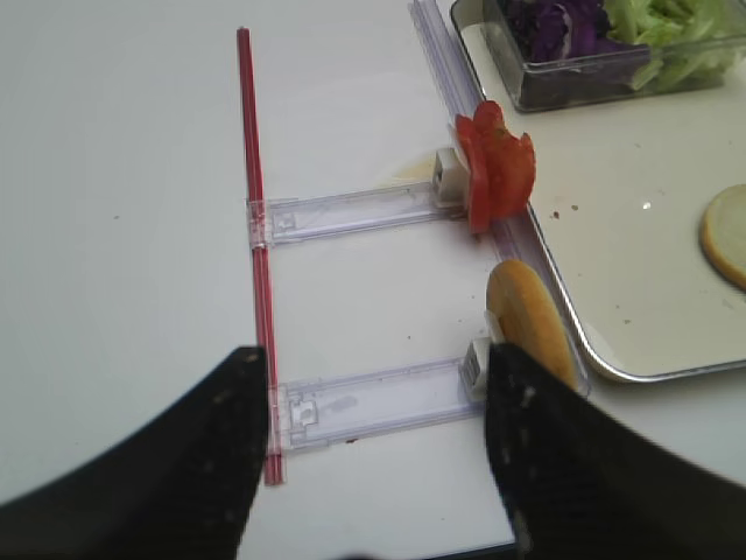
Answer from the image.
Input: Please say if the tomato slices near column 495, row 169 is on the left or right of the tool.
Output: Right
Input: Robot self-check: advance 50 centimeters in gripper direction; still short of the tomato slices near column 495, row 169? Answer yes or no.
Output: No
